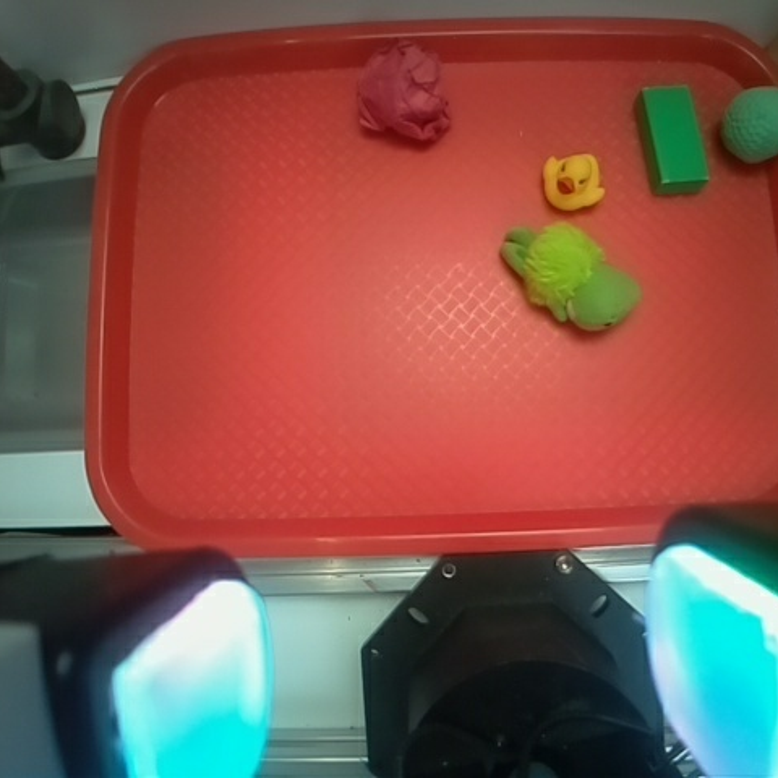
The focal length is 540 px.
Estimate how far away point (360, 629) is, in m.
0.300
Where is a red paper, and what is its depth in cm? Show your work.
Pixel: (404, 91)
Edge pixels: (359, 101), (441, 88)
Size in pixels = √((441 − 359)² + (101 − 88)²) = 83 px
Physical size ≈ 4.8 cm
Depth = focal length × physical size ÷ size in pixels = 540 × 4.8 ÷ 83 = 31.2 cm
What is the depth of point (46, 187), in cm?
32.2
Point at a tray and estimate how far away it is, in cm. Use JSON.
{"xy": [295, 407], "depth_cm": 29.8}
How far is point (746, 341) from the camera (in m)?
0.306
